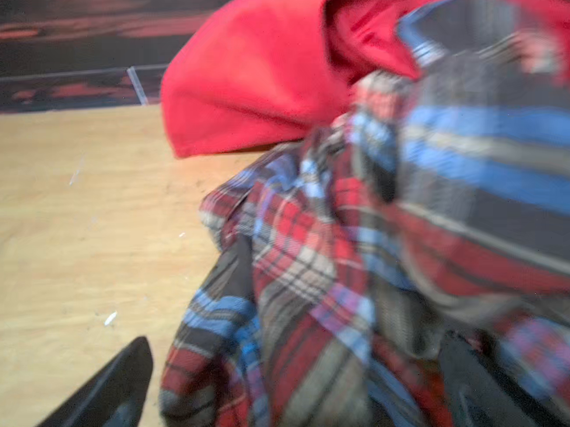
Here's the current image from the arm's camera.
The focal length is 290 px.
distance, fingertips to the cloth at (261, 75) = 170 mm
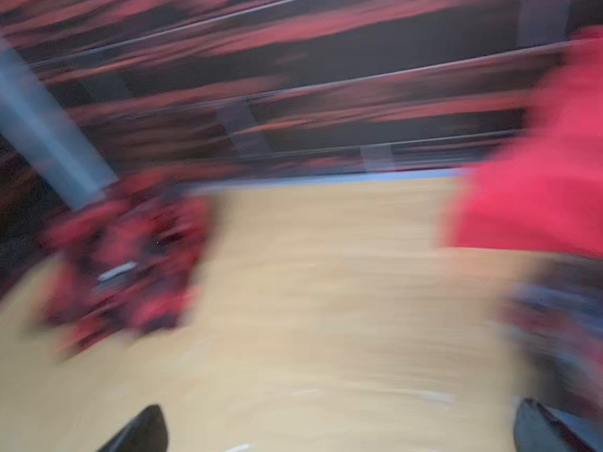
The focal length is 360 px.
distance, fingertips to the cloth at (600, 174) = 297 mm
